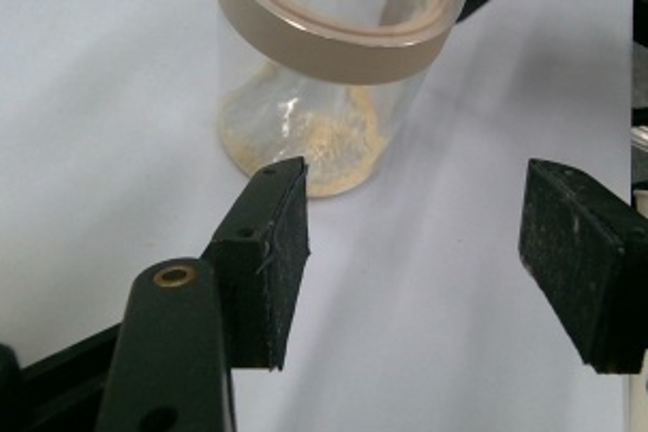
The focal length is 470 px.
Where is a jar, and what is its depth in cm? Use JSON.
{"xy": [341, 1], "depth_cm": 14.1}
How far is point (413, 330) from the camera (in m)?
0.188
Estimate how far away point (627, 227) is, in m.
0.074
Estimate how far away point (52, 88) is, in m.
0.199
